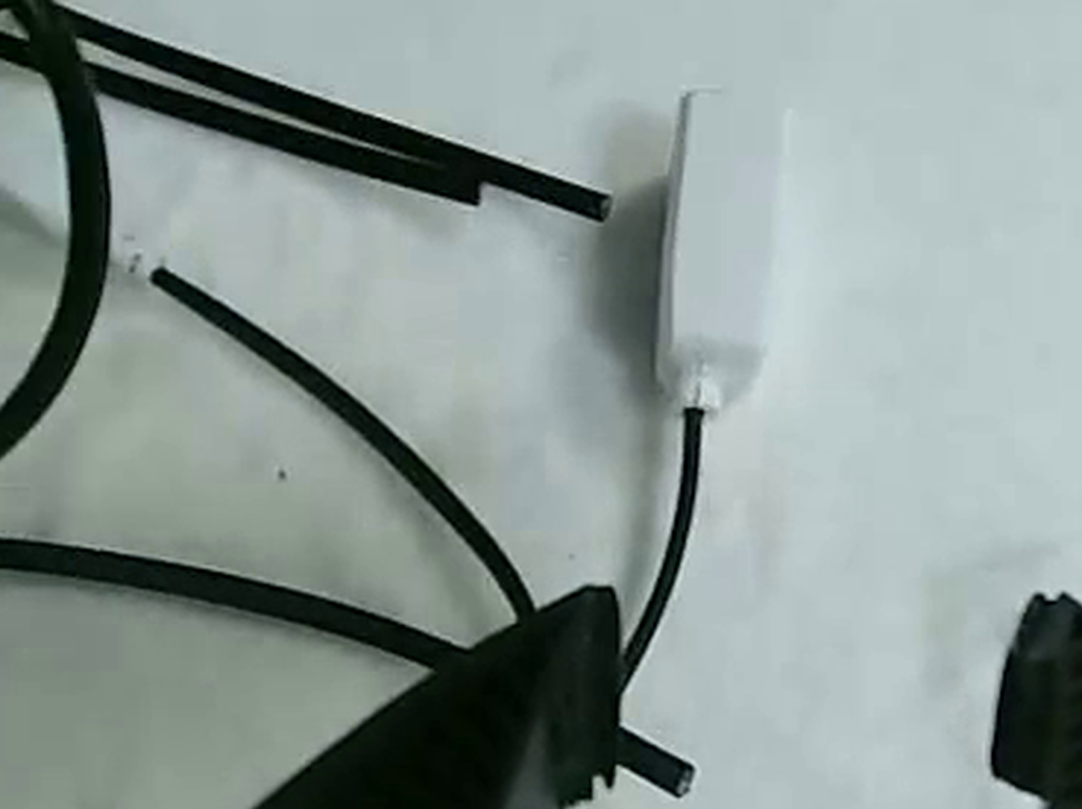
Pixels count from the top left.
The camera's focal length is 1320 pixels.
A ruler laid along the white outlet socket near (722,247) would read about 56 millimetres.
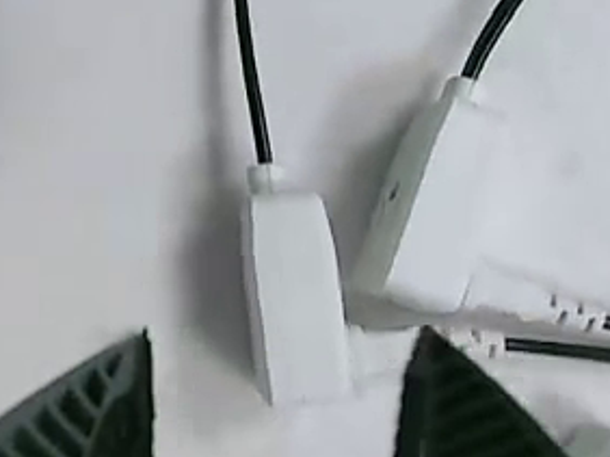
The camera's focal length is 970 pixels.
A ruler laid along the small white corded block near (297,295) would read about 49 millimetres.
